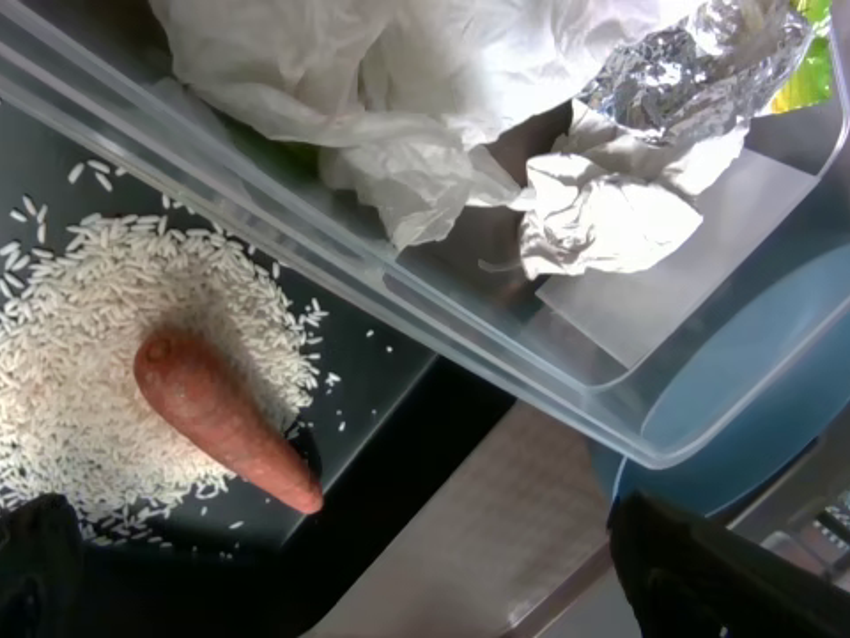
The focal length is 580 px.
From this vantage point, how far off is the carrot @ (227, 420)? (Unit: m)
0.193 m
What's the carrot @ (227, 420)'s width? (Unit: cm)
2.5 cm
